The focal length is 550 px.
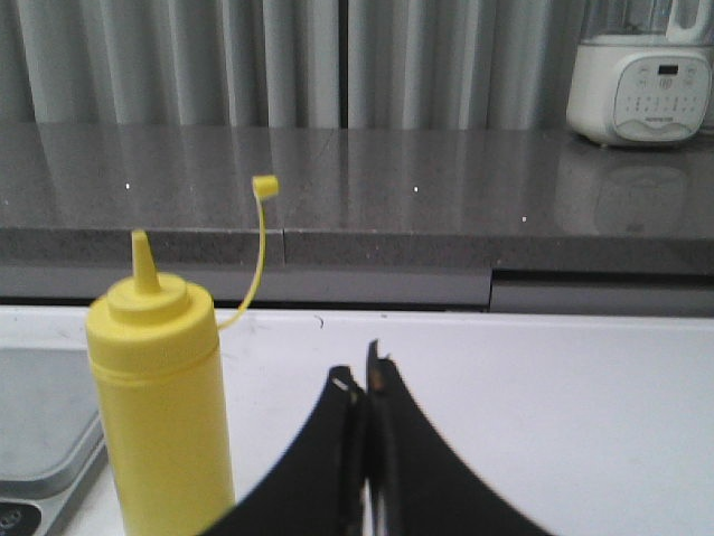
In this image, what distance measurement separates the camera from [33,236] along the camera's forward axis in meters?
0.589

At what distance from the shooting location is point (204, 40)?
1.111m

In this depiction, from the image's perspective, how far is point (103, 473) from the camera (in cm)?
39.7

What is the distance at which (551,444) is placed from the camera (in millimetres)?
424

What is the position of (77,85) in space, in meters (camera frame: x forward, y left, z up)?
(1.159, 0.588, 0.385)

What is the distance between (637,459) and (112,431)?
356 mm

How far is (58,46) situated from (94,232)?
74.7 cm

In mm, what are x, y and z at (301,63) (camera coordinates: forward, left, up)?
(1127, 114, 421)

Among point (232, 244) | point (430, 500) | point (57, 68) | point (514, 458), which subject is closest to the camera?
point (430, 500)

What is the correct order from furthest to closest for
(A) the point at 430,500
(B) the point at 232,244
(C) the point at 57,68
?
(C) the point at 57,68 → (B) the point at 232,244 → (A) the point at 430,500

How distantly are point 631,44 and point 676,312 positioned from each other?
1.621ft

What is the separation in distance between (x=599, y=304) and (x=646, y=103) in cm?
45.6

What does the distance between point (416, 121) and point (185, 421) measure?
3.159ft

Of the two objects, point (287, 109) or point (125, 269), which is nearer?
point (125, 269)

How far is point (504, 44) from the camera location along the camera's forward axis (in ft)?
3.630

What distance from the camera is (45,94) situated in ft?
3.713

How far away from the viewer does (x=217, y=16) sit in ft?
3.593

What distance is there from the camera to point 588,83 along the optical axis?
942 millimetres

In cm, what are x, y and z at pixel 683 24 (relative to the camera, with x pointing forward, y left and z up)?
(88.5, -52.4, 39.2)

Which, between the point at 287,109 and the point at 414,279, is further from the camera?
the point at 287,109

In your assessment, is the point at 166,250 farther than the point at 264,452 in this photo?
Yes

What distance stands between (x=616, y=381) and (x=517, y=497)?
0.591 feet

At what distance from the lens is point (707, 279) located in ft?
1.970
